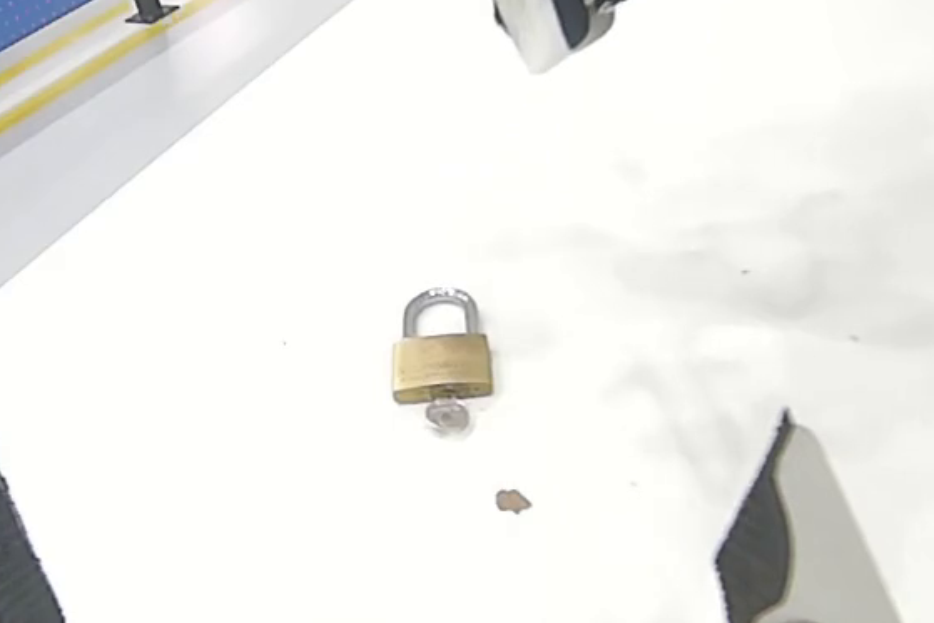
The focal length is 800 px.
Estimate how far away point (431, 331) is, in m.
0.395
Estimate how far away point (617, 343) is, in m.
0.366
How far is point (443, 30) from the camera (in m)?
0.638
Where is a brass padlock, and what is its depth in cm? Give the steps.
Location: (435, 368)
Endpoints: (394, 348), (486, 340)
Span in pixels = √((486 - 394)² + (348 - 340)²) = 92 px
True span ≈ 4.2 cm
Distance = focal length · true span / span in pixels = 800 · 4.2 / 92 = 36.5 cm
